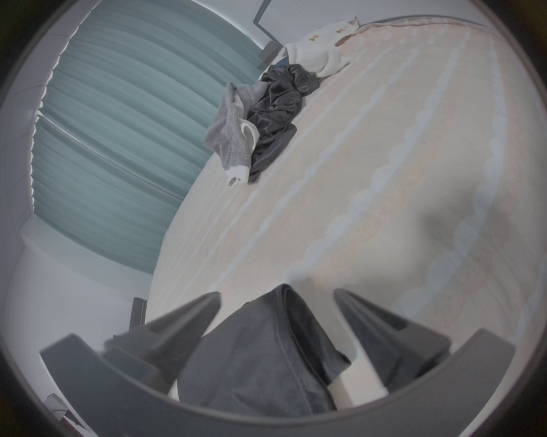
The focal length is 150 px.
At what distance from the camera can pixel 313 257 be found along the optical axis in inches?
4.77

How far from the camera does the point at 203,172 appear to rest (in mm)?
918

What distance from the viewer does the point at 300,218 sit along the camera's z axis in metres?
0.150

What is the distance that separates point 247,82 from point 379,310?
5.546ft

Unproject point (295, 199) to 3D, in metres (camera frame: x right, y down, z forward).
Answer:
(0.025, -0.022, 0.167)

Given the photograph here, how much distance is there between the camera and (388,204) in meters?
0.092

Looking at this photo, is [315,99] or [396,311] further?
[315,99]

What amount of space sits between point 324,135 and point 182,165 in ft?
5.113

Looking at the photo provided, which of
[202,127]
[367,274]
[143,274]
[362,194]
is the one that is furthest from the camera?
[143,274]

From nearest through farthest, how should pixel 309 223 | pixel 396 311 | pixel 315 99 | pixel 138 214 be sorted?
pixel 396 311
pixel 309 223
pixel 315 99
pixel 138 214

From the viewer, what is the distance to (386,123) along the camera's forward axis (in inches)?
4.47

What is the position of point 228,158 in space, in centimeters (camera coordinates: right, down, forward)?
(-10.5, -14.1, 32.7)

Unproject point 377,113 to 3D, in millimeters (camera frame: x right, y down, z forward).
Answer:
(120, -121, 126)

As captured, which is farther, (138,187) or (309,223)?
(138,187)

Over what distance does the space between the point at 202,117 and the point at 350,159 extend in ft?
4.907

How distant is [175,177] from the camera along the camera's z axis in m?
1.347

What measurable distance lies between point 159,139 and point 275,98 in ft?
4.708

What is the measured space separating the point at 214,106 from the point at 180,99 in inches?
12.69

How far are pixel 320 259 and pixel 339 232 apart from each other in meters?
0.027

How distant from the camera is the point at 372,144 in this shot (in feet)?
0.392

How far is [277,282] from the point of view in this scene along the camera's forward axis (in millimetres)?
137

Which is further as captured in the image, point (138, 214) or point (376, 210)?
point (138, 214)

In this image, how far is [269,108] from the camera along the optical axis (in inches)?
10.46
